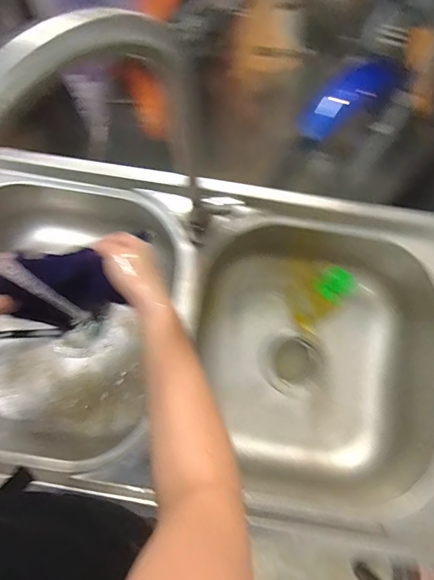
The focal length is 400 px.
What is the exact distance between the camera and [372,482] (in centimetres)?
57.0

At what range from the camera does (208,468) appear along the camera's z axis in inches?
12.33

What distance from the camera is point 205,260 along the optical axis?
559mm

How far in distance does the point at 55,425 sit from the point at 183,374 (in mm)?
364

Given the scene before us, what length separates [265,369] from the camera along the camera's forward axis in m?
0.67

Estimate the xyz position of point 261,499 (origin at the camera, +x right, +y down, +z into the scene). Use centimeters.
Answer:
(5.4, 25.0, 48.7)

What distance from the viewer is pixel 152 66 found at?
0.95 meters

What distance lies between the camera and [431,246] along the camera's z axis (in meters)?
0.55

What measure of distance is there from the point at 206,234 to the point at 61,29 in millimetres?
379

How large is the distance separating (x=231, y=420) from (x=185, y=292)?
0.24 metres

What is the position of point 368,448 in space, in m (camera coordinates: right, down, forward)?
(0.229, 0.238, 0.610)

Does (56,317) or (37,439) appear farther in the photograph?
(37,439)

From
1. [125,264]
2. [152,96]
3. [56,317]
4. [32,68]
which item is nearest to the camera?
[32,68]

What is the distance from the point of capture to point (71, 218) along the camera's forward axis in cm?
66.0

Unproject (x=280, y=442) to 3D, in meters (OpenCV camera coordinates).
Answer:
(0.101, 0.242, 0.643)

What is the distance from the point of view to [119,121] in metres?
1.11

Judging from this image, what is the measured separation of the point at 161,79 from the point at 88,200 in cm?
56.8

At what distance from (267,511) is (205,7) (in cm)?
97.7

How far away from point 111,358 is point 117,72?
0.68 m

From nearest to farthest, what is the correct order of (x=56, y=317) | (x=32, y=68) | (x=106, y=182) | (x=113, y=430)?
(x=32, y=68)
(x=56, y=317)
(x=106, y=182)
(x=113, y=430)

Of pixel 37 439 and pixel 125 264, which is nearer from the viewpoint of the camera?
pixel 125 264

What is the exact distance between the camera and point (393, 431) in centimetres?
60.7
